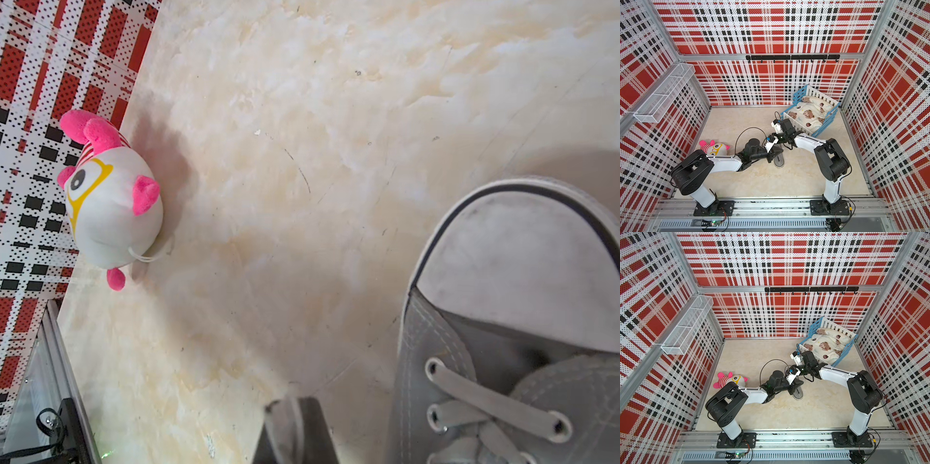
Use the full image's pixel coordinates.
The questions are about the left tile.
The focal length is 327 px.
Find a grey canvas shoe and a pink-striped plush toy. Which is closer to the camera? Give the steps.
Grey canvas shoe: pixel (527, 356), depth ≈ 11.1 cm
Pink-striped plush toy: pixel (112, 200), depth ≈ 31.5 cm
Depths: 11.1 < 31.5
Closer: grey canvas shoe
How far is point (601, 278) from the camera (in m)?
0.107
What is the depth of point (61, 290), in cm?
61.9
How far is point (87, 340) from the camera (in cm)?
46.8
